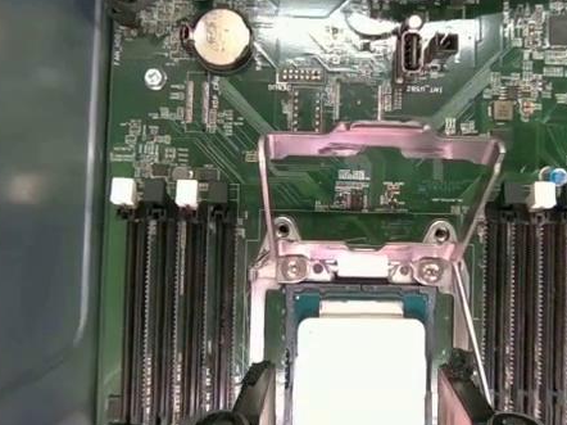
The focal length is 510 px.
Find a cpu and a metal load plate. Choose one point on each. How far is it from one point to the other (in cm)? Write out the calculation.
Cpu: at (358, 381), depth ≈ 17.0 cm
Metal load plate: at (375, 157), depth ≈ 18.2 cm
Offset in the image plane ≈ 7.6 cm
Depth offset = 18.2 - 17.0 = 1.2 cm
Distance = √(offset in the image plane² + depth offset²) = √(7.6² + 1.2²) = 7.7 cm
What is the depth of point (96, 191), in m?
0.176
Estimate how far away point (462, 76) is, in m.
0.185
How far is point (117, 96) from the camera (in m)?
0.181
